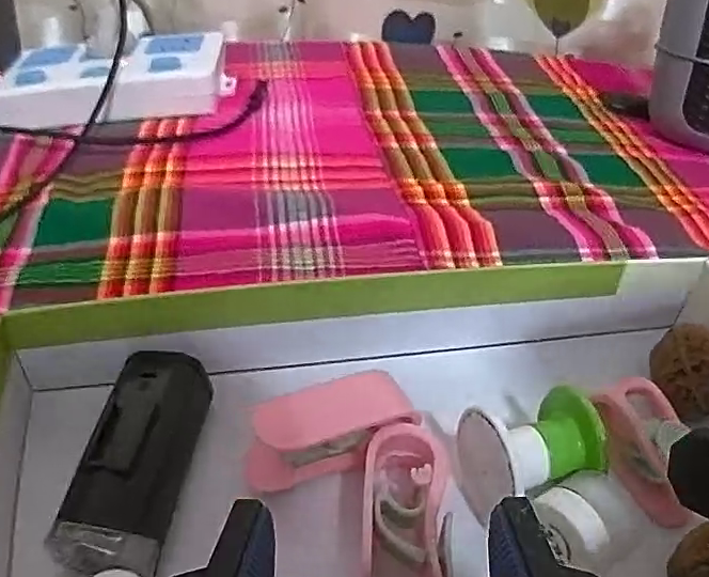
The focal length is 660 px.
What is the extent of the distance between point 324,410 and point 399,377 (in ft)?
0.147

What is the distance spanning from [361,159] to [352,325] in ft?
0.461

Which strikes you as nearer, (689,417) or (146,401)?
(146,401)

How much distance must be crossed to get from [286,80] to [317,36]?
10.0 centimetres

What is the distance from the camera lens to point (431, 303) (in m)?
0.205

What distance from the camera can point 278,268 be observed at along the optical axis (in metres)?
0.252

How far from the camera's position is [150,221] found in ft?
0.884

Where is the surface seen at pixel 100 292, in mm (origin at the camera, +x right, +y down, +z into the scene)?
(-96, 0, 236)

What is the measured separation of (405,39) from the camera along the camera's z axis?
1.555 feet

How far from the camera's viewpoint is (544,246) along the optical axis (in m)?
0.271

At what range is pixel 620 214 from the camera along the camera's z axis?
30.4 cm

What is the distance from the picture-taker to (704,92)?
34.5 cm

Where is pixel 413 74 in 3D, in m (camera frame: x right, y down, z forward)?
(0.038, -0.144, 0.423)

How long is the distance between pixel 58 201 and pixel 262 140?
0.362 ft

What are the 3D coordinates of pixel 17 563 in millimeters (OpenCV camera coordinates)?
(-93, 72, 150)

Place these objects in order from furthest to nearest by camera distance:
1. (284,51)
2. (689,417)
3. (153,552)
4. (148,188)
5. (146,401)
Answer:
1. (284,51)
2. (148,188)
3. (689,417)
4. (146,401)
5. (153,552)

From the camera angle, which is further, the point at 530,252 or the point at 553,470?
the point at 530,252

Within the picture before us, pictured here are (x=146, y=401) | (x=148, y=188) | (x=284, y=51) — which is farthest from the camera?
(x=284, y=51)

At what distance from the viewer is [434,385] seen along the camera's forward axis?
0.209 m

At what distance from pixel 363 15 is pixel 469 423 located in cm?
38.5

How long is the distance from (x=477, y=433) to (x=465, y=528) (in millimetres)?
27

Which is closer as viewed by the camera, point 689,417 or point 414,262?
point 689,417

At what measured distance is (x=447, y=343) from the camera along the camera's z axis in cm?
21.6
